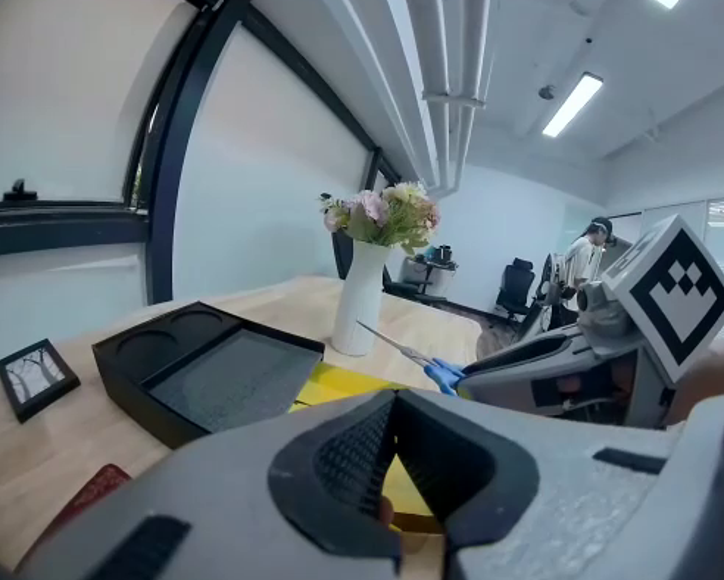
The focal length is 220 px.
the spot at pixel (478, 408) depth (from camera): 0.076 meters
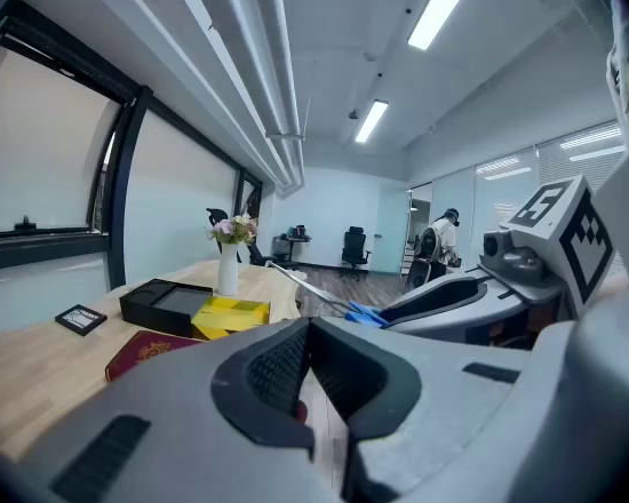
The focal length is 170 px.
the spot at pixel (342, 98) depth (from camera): 2.302 meters
